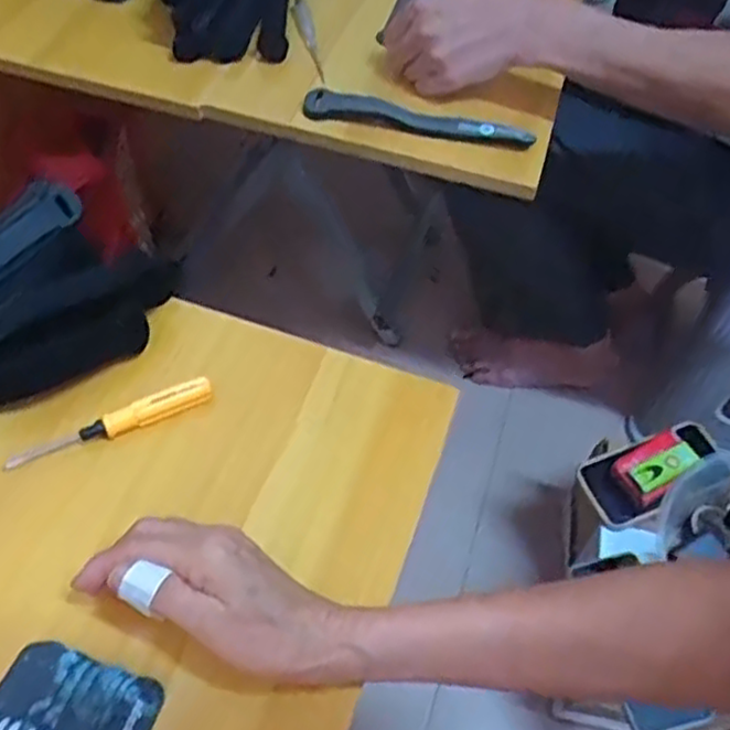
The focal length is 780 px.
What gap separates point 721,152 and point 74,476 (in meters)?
0.634

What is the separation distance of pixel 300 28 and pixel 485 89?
185 millimetres

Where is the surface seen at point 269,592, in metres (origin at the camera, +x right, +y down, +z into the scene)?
(-0.046, 0.110, 0.374)

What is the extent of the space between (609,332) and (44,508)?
93.9 cm

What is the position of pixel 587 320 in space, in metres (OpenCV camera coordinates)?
(0.341, -0.069, 1.190)

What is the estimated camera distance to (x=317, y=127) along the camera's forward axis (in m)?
0.657

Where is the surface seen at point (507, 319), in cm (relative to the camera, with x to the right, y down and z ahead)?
(23.7, -7.6, 128.8)

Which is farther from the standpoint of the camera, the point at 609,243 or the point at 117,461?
the point at 609,243

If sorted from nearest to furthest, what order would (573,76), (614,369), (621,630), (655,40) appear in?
(621,630), (655,40), (573,76), (614,369)

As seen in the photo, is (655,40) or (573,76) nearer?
(655,40)

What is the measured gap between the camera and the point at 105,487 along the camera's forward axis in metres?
0.463

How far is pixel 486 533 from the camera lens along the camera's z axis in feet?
3.180

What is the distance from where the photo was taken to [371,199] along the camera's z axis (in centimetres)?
123.6

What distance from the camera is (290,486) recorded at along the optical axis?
1.633ft

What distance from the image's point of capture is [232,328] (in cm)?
52.8

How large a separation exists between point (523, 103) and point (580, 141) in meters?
0.146

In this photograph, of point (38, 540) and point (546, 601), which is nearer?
point (546, 601)

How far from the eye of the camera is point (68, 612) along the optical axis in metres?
0.416

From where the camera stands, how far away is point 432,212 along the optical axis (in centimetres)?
116.7

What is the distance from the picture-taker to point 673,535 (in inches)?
31.71

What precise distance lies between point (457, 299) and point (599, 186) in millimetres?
433

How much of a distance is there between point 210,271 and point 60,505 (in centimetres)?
85.6

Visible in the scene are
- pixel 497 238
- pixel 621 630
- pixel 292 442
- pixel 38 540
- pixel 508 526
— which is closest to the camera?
pixel 621 630
